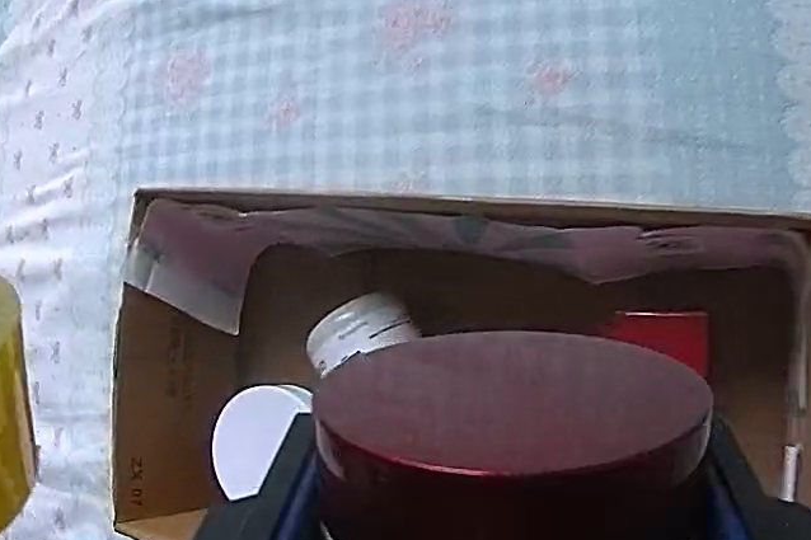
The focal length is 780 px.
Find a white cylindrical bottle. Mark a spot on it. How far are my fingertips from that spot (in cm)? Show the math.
Where the fingertips would meet: at (511, 452), depth ≈ 12.9 cm
White cylindrical bottle: at (365, 323), depth ≈ 36.4 cm
Ahead = object depth - fingertip depth = 36.4 - 12.9 = 23.5 cm
Right of the fingertips ≈ -6.7 cm
Down from the fingertips ≈ 0.4 cm
Straight-line distance = √(ahead² + right² + down²) = √(23.5² + (-6.7)² + 0.4²) = 24.4 cm
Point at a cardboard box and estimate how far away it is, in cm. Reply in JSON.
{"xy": [231, 277], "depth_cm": 41.6}
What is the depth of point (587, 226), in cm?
29.7
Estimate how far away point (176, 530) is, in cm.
34.3
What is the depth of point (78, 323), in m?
0.487
